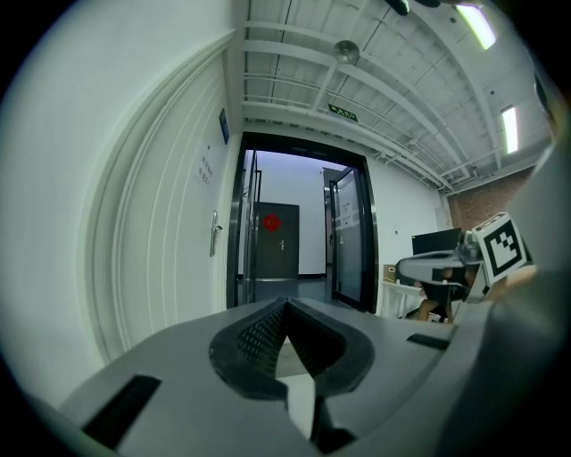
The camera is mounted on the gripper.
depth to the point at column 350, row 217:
189.0 cm
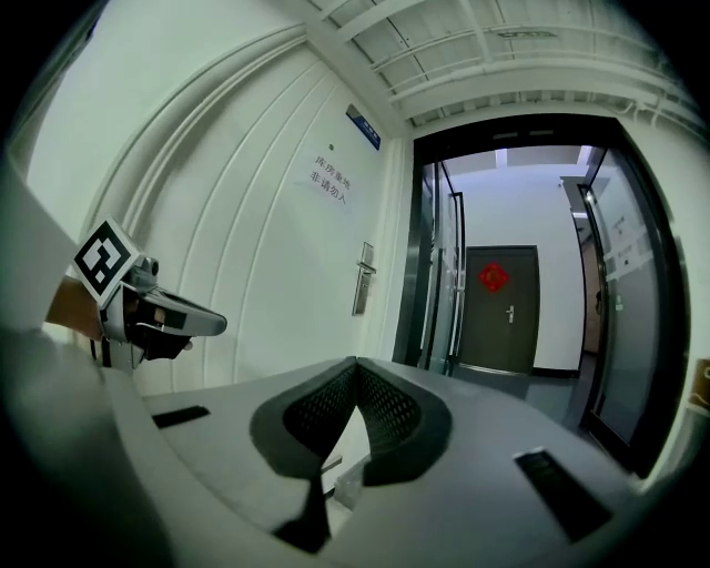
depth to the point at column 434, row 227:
110.6 cm
